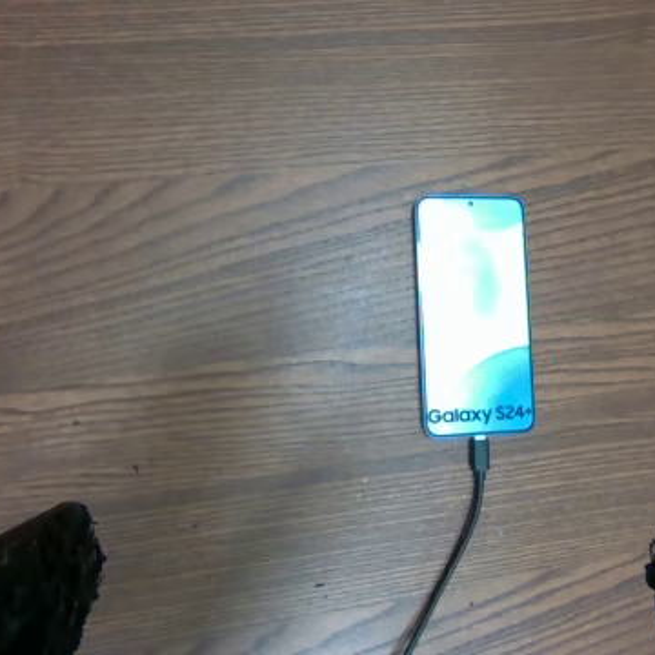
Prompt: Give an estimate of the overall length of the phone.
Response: 6.3in

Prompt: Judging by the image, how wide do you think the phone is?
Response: 3.0in

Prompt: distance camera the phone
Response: 15.7in

